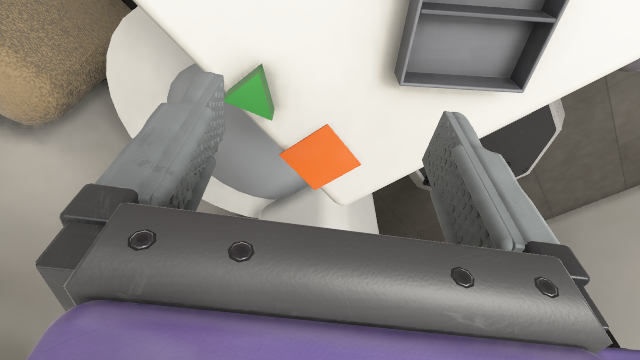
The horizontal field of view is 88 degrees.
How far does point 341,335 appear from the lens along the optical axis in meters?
0.053

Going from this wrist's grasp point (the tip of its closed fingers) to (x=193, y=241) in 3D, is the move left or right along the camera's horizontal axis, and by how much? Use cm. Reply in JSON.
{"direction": "left", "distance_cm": 2.9}

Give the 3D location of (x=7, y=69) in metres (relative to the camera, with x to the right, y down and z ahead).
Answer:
(-0.543, -0.192, 0.578)

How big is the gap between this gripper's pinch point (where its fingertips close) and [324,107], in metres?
0.153

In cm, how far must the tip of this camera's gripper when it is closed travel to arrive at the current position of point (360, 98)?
15.2

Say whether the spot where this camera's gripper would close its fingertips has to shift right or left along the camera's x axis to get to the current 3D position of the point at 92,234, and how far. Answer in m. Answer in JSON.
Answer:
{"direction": "left", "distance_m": 0.054}

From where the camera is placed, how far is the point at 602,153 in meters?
1.348

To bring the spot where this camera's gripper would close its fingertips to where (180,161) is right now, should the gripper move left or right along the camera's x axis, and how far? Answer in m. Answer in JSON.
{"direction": "left", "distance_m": 0.045}

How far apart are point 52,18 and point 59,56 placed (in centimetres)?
10.0

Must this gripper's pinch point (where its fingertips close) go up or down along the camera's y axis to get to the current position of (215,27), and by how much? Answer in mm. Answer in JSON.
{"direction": "up", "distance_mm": 90}

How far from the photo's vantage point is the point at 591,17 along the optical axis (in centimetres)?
25.0

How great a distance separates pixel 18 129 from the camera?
66.8cm

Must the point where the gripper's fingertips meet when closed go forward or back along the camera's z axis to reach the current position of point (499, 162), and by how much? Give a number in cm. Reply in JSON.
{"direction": "back", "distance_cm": 3.2}

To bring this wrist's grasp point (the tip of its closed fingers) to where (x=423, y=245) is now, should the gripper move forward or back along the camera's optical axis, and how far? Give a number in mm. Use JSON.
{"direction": "back", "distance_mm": 81}

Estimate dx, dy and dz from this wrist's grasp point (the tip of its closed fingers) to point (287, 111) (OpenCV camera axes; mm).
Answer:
(-35, -35, 151)

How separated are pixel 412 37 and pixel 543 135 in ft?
3.183

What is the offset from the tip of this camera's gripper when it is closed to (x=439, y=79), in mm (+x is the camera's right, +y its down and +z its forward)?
(91, -54, 116)

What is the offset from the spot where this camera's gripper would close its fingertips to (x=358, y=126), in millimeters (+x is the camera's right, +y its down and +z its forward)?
(31, -23, 161)

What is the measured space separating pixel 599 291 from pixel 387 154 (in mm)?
1500

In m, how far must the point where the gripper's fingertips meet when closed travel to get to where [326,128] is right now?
0.162
